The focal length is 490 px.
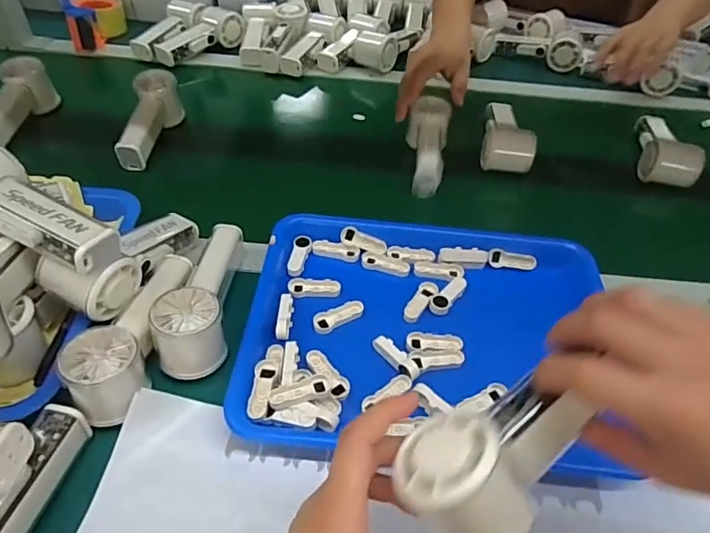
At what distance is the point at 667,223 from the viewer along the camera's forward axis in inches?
29.99

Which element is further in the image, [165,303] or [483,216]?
[483,216]

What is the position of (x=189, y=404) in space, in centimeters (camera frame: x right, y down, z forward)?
(-13.3, 11.1, 39.5)

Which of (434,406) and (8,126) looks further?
(8,126)

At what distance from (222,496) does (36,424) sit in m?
0.140

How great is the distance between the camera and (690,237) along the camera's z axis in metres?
0.737

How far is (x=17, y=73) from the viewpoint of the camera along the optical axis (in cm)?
65.2

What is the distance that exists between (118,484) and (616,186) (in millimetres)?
813

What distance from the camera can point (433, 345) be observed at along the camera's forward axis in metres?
0.452

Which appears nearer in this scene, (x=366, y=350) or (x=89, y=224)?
(x=89, y=224)

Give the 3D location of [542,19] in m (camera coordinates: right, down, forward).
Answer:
(0.337, -0.444, 0.879)

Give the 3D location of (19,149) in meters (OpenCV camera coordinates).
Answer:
(-0.438, -0.152, 0.645)

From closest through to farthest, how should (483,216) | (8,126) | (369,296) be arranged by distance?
(369,296) → (8,126) → (483,216)

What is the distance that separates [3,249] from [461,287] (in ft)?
1.281

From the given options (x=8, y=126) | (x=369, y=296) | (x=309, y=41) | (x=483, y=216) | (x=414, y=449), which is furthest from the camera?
(x=483, y=216)

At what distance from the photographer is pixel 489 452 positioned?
236mm

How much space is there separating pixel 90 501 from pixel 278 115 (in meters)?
0.880

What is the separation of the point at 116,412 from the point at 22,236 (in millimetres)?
150

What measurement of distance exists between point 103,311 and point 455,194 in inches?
29.92

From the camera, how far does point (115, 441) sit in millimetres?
375

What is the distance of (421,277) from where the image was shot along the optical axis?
503 mm

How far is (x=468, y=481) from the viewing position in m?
0.230

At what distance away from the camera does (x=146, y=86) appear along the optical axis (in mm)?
649
